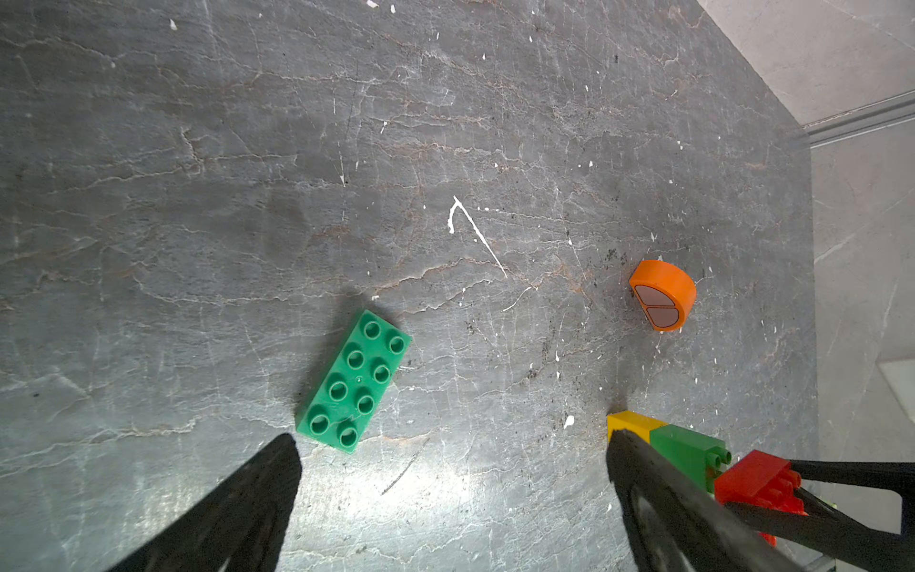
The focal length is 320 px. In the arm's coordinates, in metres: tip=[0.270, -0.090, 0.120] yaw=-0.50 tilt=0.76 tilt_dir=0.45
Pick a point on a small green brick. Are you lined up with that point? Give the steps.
Small green brick: pixel (335, 418)
Going straight down, the gripper lands at: (377, 394)
Error right in the image ≈ -0.020 m
Error up in the image ≈ -0.009 m
Image right, in the arm's axes = (cos(yaw), sin(yaw)) = (cos(-0.50), sin(-0.50)) = (0.878, -0.479)
Image up, in the arm's axes = (-sin(yaw), cos(yaw)) = (0.479, 0.878)
Move = error right × image right + error up × image up = -0.020 × (0.878, -0.479) + (-0.009) × (0.479, 0.878) = (-0.022, 0.002) m
Goal = tip + move = (0.270, -0.090) + (-0.022, 0.002) = (0.248, -0.088) m
Distance to move = √((-0.022)² + 0.002²) = 0.022 m
Lined up (within 0.02 m)? 0.022 ≥ 0.02, so no
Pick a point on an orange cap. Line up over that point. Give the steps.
Orange cap: pixel (662, 284)
Going straight down, the gripper lands at: (377, 394)
Error right in the image ≈ 0.263 m
Error up in the image ≈ 0.066 m
Image right, in the arm's axes = (cos(yaw), sin(yaw)) = (cos(-0.50), sin(-0.50)) = (0.878, -0.479)
Image up, in the arm's axes = (-sin(yaw), cos(yaw)) = (0.479, 0.878)
Move = error right × image right + error up × image up = 0.263 × (0.878, -0.479) + 0.066 × (0.479, 0.878) = (0.263, -0.068) m
Goal = tip + move = (0.270, -0.090) + (0.263, -0.068) = (0.533, -0.158) m
Distance to move = √(0.263² + (-0.068)²) = 0.272 m
Lined up before moving (within 0.02 m)? 0.272 ≥ 0.02, so no
